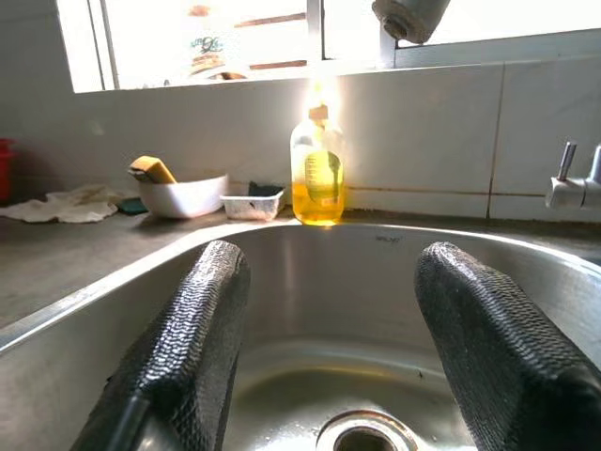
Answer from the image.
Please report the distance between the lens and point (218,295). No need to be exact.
7 cm

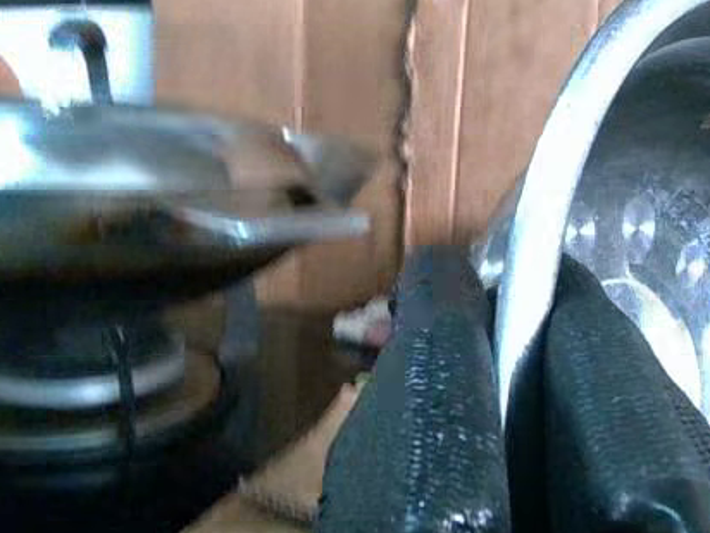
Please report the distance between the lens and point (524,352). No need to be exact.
7 cm

